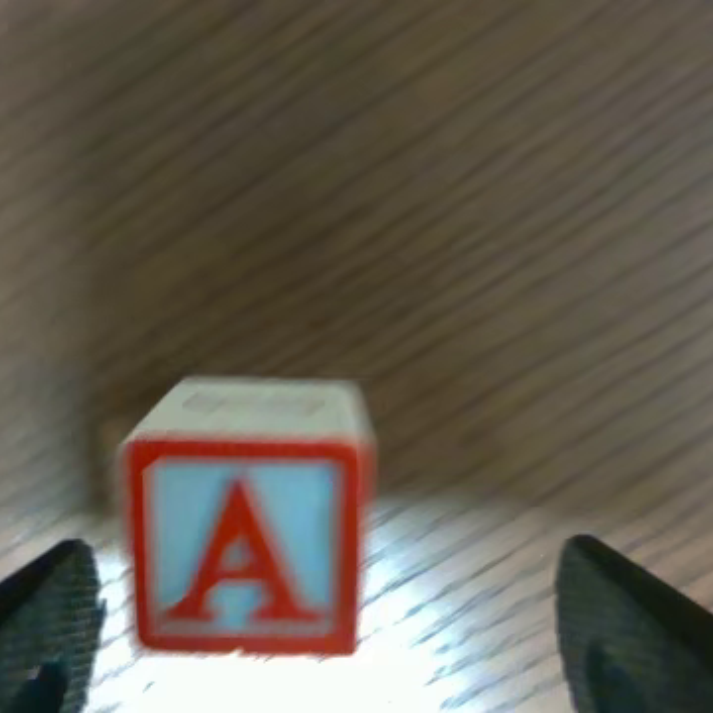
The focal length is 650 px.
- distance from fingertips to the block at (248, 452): 1.2 in
